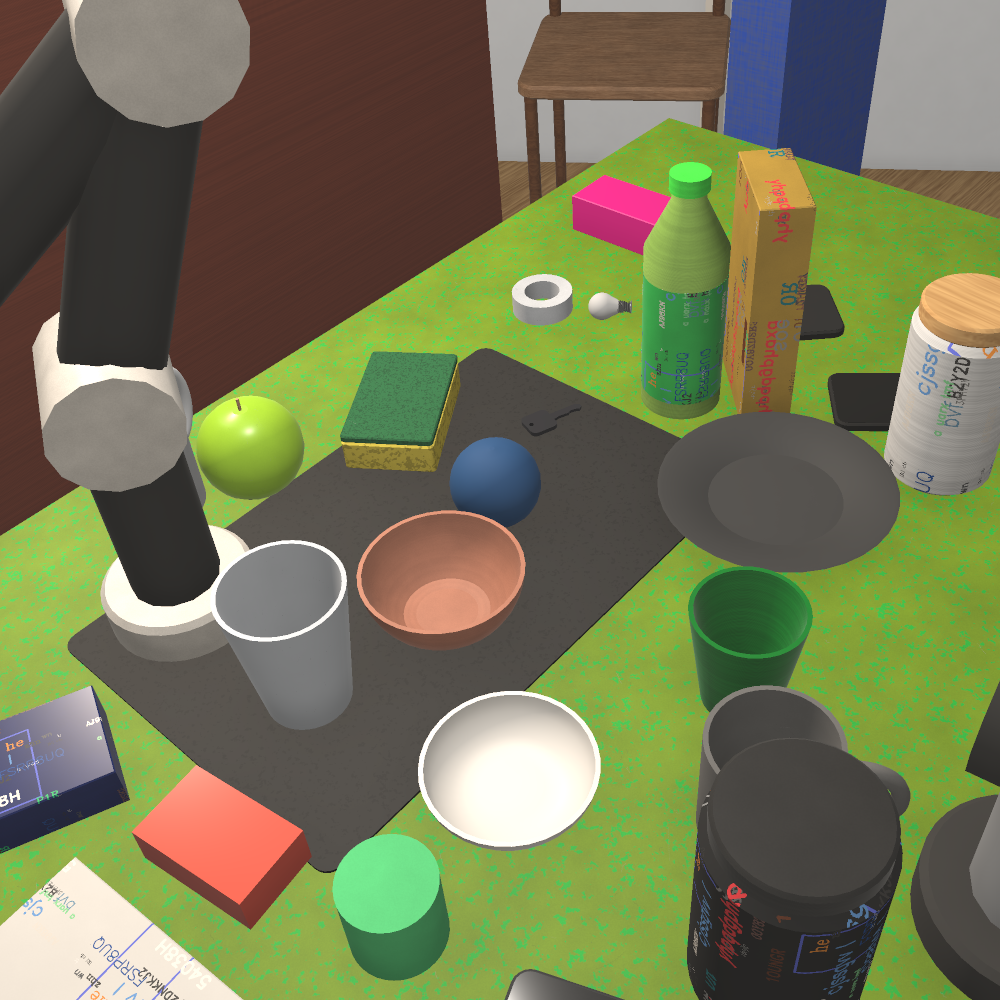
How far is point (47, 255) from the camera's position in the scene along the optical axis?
114.7 centimetres

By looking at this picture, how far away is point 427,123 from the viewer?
57.52 inches

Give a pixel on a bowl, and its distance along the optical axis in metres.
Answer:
(442,579), 0.821 metres

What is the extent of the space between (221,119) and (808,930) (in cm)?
103.4

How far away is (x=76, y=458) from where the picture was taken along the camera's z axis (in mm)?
664

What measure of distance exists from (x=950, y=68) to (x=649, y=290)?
2.361 m

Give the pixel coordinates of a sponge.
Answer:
[401, 411]

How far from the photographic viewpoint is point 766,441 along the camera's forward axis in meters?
0.899

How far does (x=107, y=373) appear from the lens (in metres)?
0.644

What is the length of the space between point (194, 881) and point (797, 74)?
1.531 metres

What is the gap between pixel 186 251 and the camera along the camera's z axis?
1270 millimetres

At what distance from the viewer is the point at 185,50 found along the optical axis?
1.787ft

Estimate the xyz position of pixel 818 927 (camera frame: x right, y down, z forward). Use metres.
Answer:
(0.134, 0.180, 0.489)

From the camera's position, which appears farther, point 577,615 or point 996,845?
point 577,615

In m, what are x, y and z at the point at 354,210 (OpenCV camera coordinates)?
(-0.179, -0.356, 1.431)

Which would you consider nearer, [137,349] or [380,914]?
[380,914]

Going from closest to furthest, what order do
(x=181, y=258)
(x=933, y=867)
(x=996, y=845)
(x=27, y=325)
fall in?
(x=996, y=845), (x=933, y=867), (x=181, y=258), (x=27, y=325)

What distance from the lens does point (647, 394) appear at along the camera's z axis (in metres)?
0.946

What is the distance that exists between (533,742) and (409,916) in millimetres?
155
